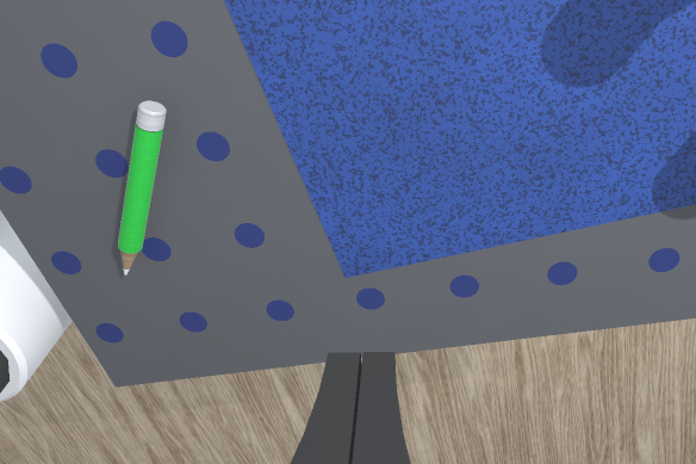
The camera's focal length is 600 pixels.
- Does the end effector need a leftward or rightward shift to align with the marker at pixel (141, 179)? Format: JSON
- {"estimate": "left"}
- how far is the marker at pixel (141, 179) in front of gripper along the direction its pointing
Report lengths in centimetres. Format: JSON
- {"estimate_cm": 16.2}
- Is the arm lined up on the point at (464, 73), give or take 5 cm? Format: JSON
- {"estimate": true}
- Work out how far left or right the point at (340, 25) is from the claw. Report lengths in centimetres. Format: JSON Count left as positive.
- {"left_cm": 2.0}
